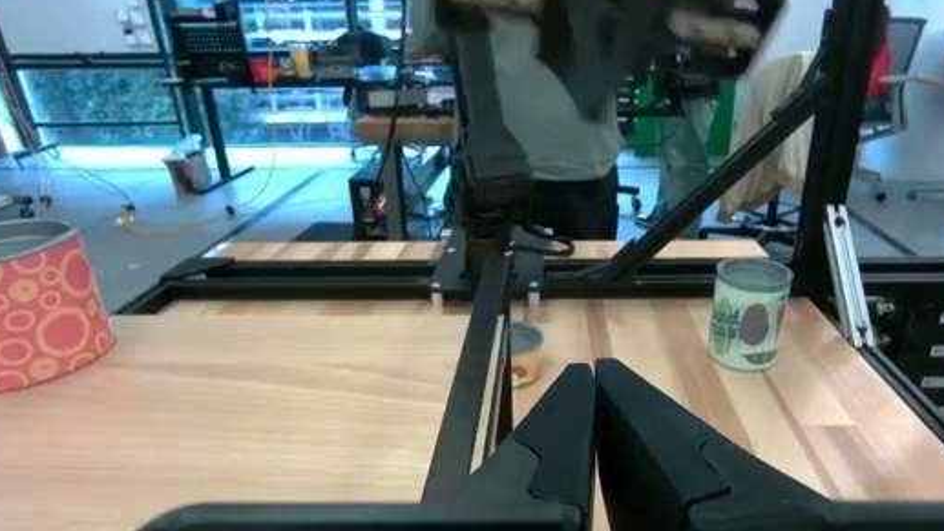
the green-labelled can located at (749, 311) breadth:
5.8 centimetres.
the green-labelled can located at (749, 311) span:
9.8 centimetres.
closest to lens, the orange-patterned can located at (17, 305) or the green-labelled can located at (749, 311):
The orange-patterned can.
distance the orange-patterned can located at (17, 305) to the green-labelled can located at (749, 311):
47.9 centimetres.
